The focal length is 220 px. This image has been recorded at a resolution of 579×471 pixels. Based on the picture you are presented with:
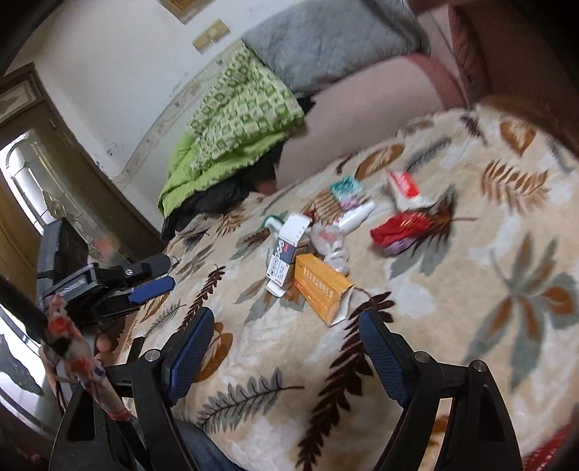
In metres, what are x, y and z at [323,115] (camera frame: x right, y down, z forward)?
(0.113, -0.408, 0.577)

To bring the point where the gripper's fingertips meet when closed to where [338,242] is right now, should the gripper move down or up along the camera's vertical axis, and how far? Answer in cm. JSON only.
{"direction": "up", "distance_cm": 4.8}

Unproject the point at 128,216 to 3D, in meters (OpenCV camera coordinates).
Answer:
(-0.998, -0.217, 1.144)

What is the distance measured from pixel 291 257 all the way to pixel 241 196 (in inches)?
19.84

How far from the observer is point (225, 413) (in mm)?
235

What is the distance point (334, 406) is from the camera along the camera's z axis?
177 millimetres

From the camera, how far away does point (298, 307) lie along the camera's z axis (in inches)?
12.21

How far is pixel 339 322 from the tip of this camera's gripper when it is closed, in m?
0.146

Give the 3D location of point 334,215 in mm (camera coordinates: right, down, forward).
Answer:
(94, -68, 418)

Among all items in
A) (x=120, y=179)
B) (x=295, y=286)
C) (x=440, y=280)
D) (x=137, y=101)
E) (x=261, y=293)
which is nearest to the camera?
(x=440, y=280)

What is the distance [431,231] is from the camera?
0.830 feet

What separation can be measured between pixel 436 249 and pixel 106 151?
1694 millimetres

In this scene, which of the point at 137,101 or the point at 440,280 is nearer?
the point at 440,280

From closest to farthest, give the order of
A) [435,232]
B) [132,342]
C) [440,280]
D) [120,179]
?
[440,280]
[435,232]
[132,342]
[120,179]

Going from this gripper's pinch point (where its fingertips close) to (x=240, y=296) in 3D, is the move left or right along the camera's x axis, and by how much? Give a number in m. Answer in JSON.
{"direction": "left", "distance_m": 0.086}

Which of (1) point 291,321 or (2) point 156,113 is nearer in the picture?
(1) point 291,321

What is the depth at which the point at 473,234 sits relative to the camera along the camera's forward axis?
0.663ft

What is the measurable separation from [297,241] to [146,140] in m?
1.195

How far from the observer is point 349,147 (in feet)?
1.952

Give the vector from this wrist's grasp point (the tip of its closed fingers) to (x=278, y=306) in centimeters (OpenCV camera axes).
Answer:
(-1.2, 4.8, 20.4)

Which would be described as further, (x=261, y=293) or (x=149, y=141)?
(x=149, y=141)

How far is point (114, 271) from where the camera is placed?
138mm

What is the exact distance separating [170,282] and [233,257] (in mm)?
298

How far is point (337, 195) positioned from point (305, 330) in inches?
10.71

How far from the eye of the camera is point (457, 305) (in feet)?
0.558

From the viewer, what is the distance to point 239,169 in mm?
705

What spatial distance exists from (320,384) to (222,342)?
198 millimetres
